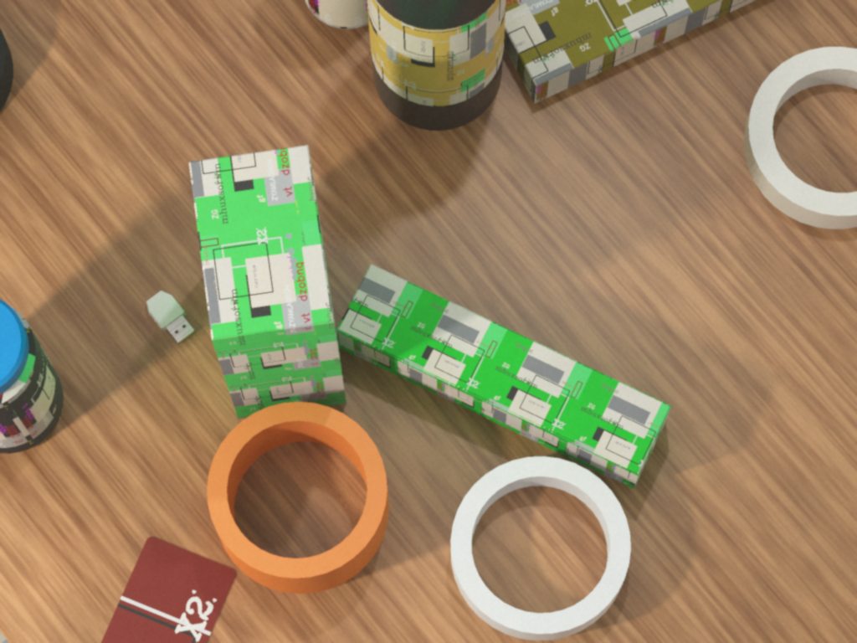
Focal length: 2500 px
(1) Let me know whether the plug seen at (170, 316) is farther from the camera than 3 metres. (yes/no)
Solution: no
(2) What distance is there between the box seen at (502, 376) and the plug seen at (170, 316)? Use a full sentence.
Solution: The segment joining the box seen at (502, 376) and the plug seen at (170, 316) has a length of 0.20 metres.
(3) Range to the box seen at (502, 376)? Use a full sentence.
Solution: From the lens, the box seen at (502, 376) is about 1.38 metres away.
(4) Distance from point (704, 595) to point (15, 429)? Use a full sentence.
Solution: The Euclidean distance from point (15, 429) to point (704, 595) measures 0.39 metres.
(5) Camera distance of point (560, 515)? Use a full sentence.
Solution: The distance from the camera to point (560, 515) is 1.39 metres.
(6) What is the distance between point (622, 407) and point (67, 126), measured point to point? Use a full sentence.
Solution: A straight line from point (622, 407) to point (67, 126) would be 0.37 metres long.
